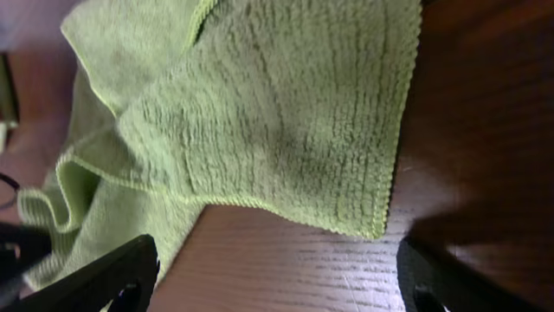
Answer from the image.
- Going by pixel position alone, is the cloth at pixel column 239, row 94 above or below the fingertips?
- Above
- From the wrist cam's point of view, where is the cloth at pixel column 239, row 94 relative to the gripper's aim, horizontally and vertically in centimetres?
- Left: 1.4 cm, up: 4.7 cm
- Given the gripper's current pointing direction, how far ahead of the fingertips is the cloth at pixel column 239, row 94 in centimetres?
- Approx. 3.9 cm
